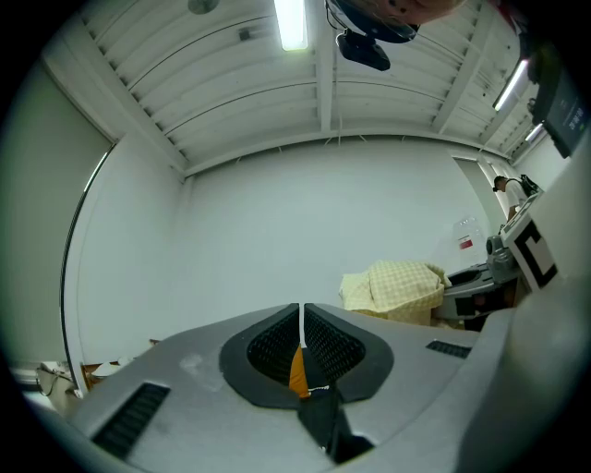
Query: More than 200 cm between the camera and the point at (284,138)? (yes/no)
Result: No.
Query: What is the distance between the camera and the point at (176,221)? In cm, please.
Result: About 134 cm.
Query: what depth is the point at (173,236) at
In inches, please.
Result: About 51 in.
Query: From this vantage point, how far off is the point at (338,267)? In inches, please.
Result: About 43 in.
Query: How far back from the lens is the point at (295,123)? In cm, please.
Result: About 138 cm.
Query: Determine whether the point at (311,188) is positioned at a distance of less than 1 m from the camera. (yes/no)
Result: No.
